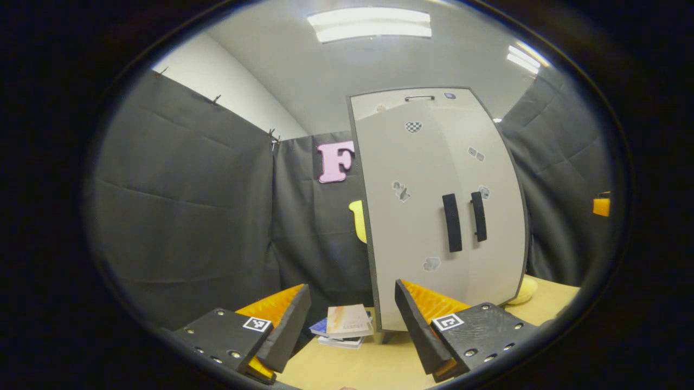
Give the depth of pixel column 256, row 127 relative to the camera. (Unit: centimeters) A rough figure will do. Tell me briefly. -> Around 109 cm.
Guess how far pixel column 251, row 250 is from the lens. (Unit: centimeters) A rough figure will do. Tell me briefly. -> Maybe 81 cm.
At what distance from the camera does pixel column 477, row 178 appear? (Unit: centimeters) A rough figure will do. Tell me briefly. -> 39 cm.
what is distance of pixel column 276, row 217 to the camera
(Unit: centimeters) A rough figure will do. Tell me briefly. -> About 102 cm.
Quick check: how far is pixel column 251, row 250 from pixel column 256, row 127? (Unit: centimeters) A rough figure will do. Tell me briefly. -> Roughly 100 cm in a straight line.
